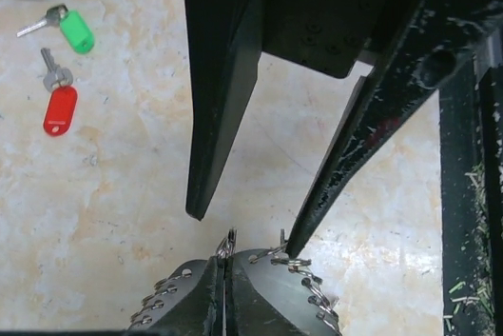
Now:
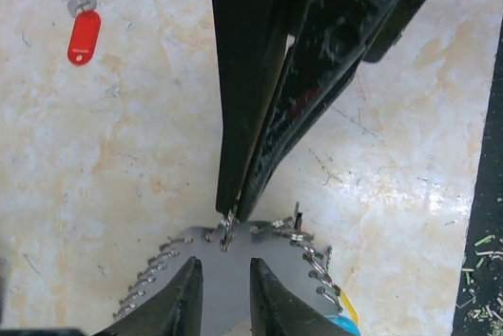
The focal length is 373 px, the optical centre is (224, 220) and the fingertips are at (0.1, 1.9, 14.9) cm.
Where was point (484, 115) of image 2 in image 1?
[439, 174]
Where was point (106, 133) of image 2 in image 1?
[84, 201]
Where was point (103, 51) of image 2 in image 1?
[80, 123]
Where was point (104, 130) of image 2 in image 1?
[82, 199]
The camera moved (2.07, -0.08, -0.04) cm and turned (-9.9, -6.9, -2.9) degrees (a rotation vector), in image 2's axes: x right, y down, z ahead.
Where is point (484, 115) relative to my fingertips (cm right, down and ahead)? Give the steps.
Match in image 1: (439, 174)
Lens distortion: small
Corrected for the turn = (439, 174) rotated by (9.9, 6.9, 2.9) degrees = (517, 113)
Disparity in x = 517 - 484 = 33 px
Pixels from centre = 517 - 224 = 293 px
Depth = (focal length * move right - pixels from centre * move ahead) / disparity = (373 * 2.07 - 293 * (-0.04)) / 33 = (772.11 - (-11.72)) / 33 = 783.83 / 33 = 23.8 cm
Right of the camera ~ 16.8 cm
Down from the camera ~ -6.8 cm
Offset = (right, down, depth) - fingertips = (16.8, -6.8, 23.8) - (0.1, 1.9, 14.9) = (16.7, -8.7, 8.9) cm
Would the fingertips close on that exact spot? no
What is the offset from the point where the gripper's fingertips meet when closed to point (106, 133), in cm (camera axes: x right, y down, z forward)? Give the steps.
Match in image 1: (84, 201)
Lens distortion: small
Corrected for the turn = (84, 201) rotated by (9.9, 6.9, 2.9) degrees = (133, 131)
Disparity in x = 133 - 106 = 27 px
Pixels from centre = 133 - 224 = -91 px
Depth = (focal length * move right - pixels from centre * move ahead) / disparity = (373 * 2.07 - (-91) * (-0.04)) / 27 = (772.11 - 3.64) / 27 = 768.47 / 27 = 28.5 cm
Right of the camera = (x - centre x) * depth / focal length = (106 - 224) * 28.5 / 373 = -9.0 cm
Down from the camera = (y - centre y) * depth / focal length = (133 - 220) * 28.5 / 373 = -6.6 cm
Offset = (right, down, depth) - fingertips = (-9.0, -6.6, 28.5) - (0.1, 1.9, 14.9) = (-9.1, -8.5, 13.6) cm
Would the fingertips close on that exact spot? no
